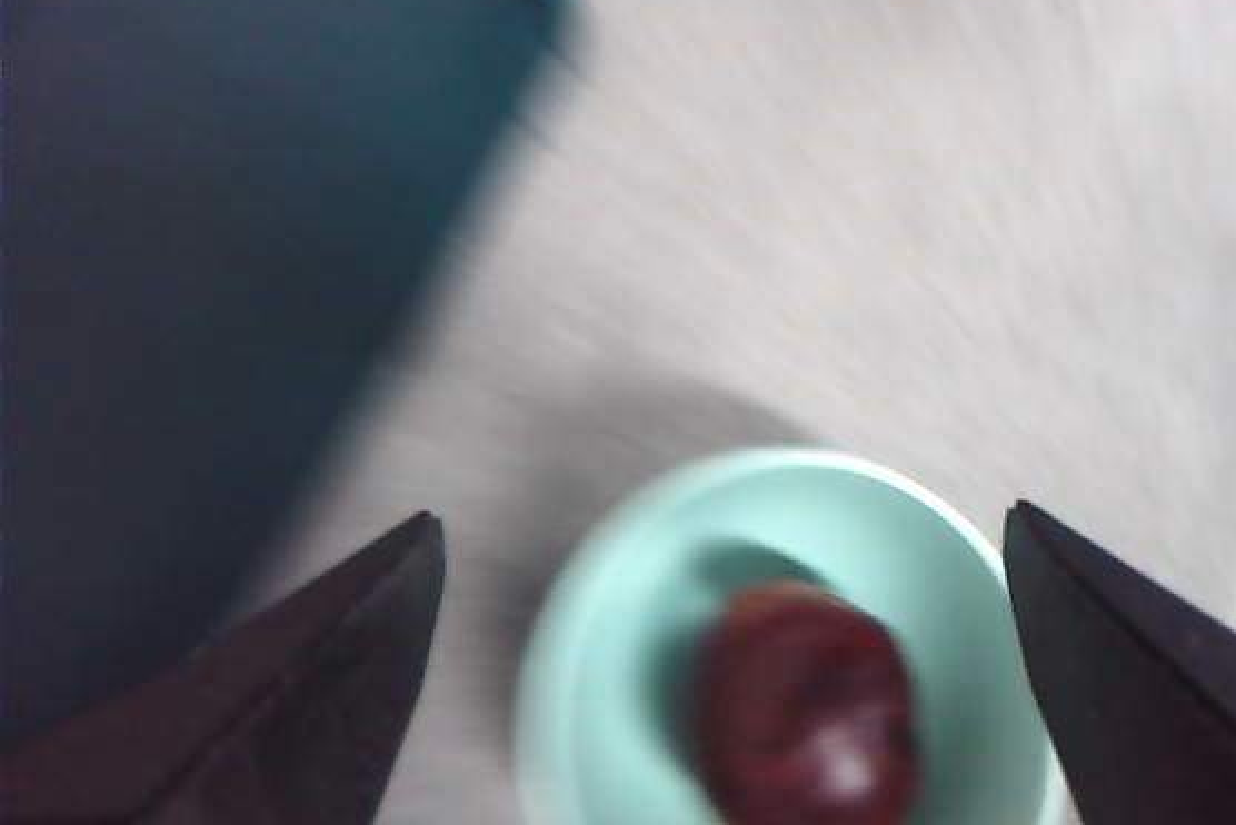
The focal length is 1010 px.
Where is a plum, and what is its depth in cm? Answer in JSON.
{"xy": [803, 697], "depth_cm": 22.4}
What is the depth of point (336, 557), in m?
0.270
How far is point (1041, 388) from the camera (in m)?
0.308
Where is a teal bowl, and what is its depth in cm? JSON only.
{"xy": [739, 519], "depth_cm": 27.0}
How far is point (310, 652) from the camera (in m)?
0.090
